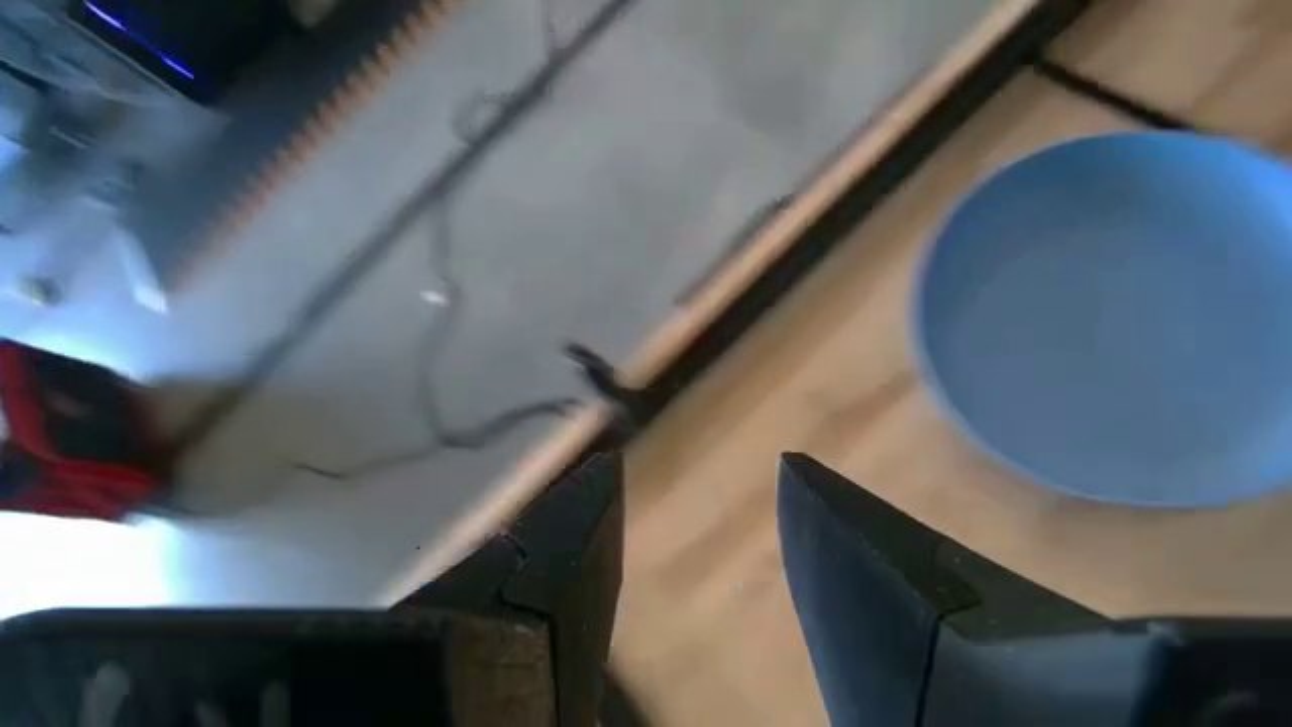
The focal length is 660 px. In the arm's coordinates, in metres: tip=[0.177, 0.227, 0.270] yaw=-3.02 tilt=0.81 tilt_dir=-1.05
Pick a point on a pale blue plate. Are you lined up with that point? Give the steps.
Pale blue plate: pixel (1101, 322)
Going straight down, the gripper lands at: (866, 583)
Error right in the picture: about 0.137 m
Error up in the picture: about 0.128 m
Picture right, in the arm's axes = (cos(yaw), sin(yaw)) = (cos(-3.02), sin(-3.02)) = (-0.993, -0.121)
Picture up, in the arm's axes = (-sin(yaw), cos(yaw)) = (0.121, -0.993)
Move = error right * picture right + error up * picture up = 0.137 * (-0.993, -0.121) + 0.128 * (0.121, -0.993) = (-0.121, -0.144) m
Goal = tip + move = (0.177, 0.227) + (-0.121, -0.144) = (0.056, 0.083) m
Length of the move = sqrt((-0.121)^2 + (-0.144)^2) = 0.188 m
Lined up (within 0.02 m)? 0.188 >= 0.02, so no
